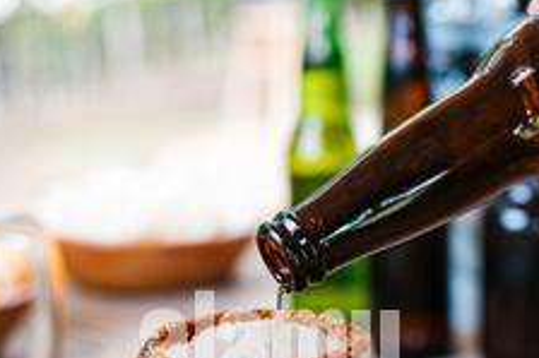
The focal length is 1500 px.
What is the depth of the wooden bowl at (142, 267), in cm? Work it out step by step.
Edges: (59, 250), (250, 245)
True size ≈ 19.6 cm
Size in the image = √((250 - 59)² + (250 - 245)²) = 191 px
Distance = focal length × true size / size in the image = 1500 × 19.6 / 191 = 153.9 cm
